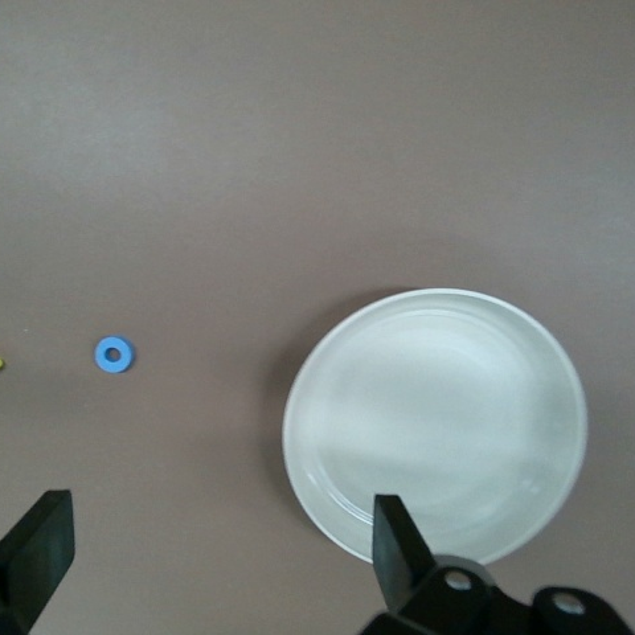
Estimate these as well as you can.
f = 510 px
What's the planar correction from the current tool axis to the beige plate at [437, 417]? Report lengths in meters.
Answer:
Right by 0.136 metres and down by 0.031 metres.
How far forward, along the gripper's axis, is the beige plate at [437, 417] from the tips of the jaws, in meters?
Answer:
0.191 metres.
